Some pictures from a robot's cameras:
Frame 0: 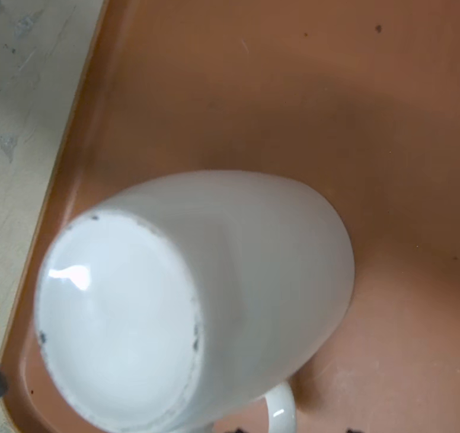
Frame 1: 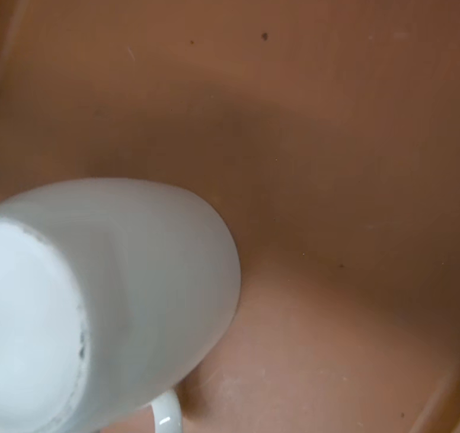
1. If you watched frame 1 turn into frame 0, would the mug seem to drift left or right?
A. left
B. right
B.
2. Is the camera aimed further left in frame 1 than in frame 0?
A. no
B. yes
A.
